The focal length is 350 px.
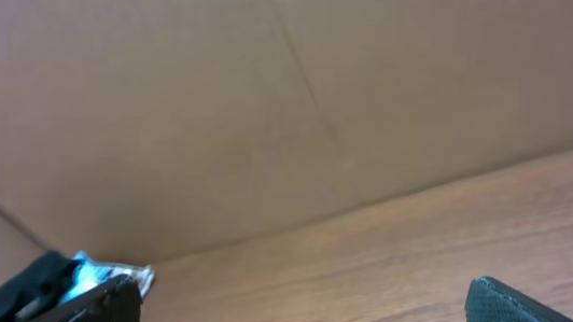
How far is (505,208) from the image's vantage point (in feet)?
1.678

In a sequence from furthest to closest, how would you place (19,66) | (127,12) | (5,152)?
(5,152)
(19,66)
(127,12)

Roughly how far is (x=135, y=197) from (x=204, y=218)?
156 millimetres

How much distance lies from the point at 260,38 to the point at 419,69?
0.817 feet

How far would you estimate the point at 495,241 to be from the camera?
0.468 meters

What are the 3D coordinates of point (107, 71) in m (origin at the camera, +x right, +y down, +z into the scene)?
(-0.307, -0.153, 0.614)

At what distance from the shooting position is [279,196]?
2.335ft

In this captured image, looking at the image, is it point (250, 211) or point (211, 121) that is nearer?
point (211, 121)

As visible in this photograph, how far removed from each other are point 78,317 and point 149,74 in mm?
593

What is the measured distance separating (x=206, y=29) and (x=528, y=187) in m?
0.558

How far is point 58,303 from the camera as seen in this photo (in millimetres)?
664

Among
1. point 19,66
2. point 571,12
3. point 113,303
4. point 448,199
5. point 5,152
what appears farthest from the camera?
point 5,152

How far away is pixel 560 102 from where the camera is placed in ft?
1.711

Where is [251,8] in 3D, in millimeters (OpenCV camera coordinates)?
(-50, -223, 515)

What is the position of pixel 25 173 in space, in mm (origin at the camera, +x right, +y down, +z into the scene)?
(-577, 29, 794)

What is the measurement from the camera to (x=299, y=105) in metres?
0.591

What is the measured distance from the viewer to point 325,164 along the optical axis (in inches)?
25.66

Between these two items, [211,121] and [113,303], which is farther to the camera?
[211,121]

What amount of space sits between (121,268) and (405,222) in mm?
638

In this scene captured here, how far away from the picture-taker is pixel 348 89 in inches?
22.18

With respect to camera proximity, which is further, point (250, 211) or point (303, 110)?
point (250, 211)

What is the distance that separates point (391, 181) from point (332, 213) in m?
0.142

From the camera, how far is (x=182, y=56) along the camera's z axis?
0.575 m
